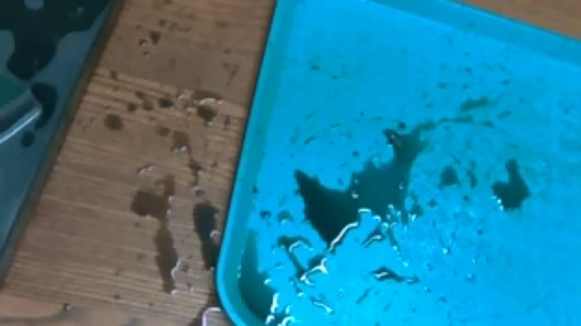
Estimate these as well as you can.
**Question:** What is the distance between the camera and the surface at <294, 208>? I need it in inches.
**Answer:** The depth is 16.8 in.

**Question:** what is distance of the surface at <370, 91> to the camera
I need it in inches.
**Answer:** Approximately 18.5 in.

**Question:** What's the distance to the surface at <173, 215> from the camera position? I need it in inches.
**Answer:** Looks like 16.4 in.

**Question:** Find the distance between the surface at <195, 286> and the camera. I need it in inches.
**Answer:** Estimated at 15.8 in.

**Question:** What is the depth value of the surface at <162, 97>? I need it in inches.
**Answer:** Estimated at 17.5 in.

